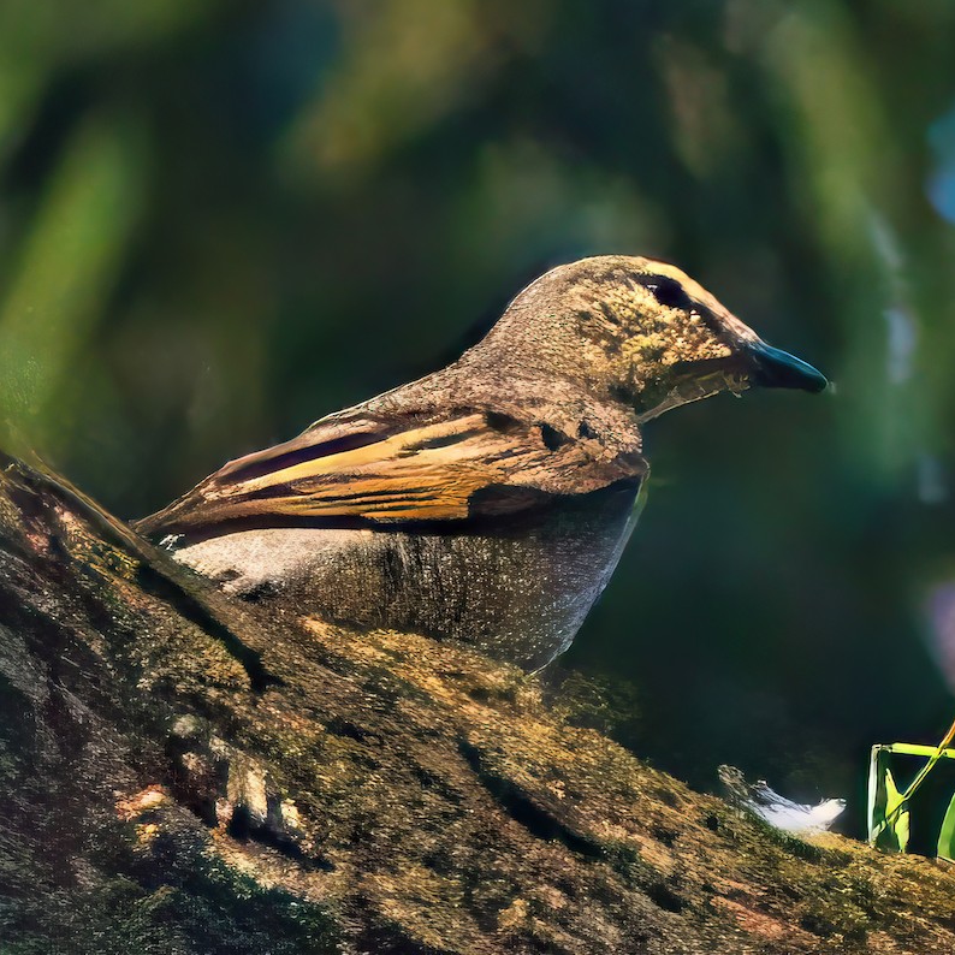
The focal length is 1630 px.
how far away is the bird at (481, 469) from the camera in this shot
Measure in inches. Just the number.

12.0

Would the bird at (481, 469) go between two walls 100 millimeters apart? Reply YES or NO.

YES

